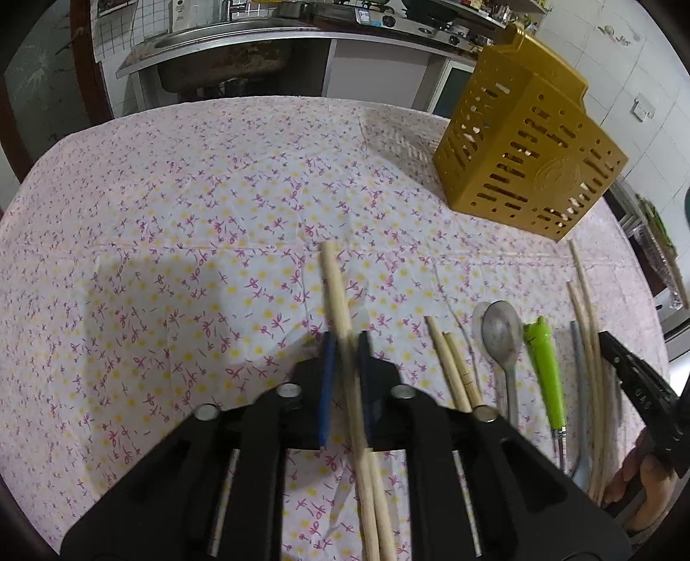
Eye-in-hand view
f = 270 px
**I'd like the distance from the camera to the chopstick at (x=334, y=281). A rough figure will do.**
0.14 m

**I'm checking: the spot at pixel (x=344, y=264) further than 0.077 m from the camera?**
yes

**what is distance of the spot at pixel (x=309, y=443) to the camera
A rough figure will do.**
0.06 m

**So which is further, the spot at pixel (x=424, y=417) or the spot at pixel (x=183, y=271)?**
the spot at pixel (x=183, y=271)

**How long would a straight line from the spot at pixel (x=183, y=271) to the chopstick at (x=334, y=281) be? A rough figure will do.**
0.09 m

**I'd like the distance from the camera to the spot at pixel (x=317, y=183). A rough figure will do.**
0.18 m

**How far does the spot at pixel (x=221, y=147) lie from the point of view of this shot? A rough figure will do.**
0.19 m

